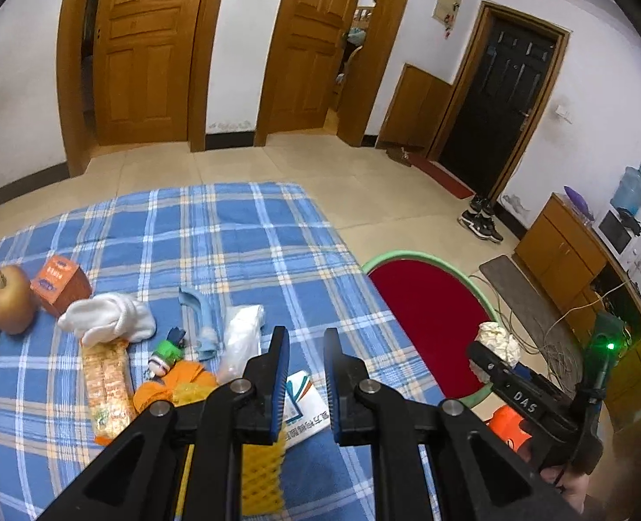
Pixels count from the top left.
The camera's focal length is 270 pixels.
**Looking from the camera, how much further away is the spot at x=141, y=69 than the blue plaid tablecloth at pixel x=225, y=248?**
0.859 m.

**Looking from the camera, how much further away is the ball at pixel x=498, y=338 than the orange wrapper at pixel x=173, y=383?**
0.044 m.

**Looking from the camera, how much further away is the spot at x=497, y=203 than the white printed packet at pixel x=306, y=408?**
1.921 m.

